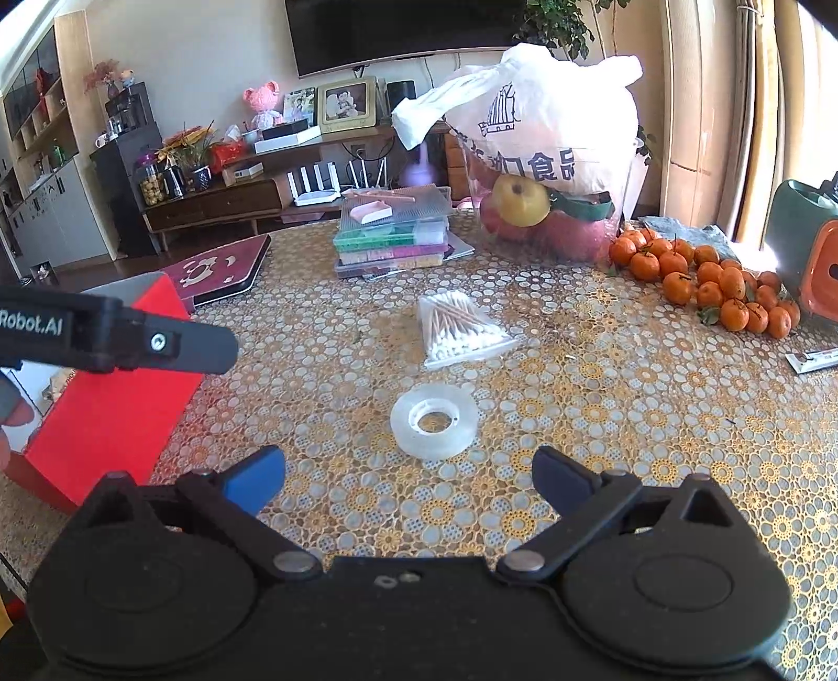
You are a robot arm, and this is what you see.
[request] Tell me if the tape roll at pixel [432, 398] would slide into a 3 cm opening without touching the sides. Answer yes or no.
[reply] No
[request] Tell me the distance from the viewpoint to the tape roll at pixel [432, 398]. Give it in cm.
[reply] About 27.9 cm.
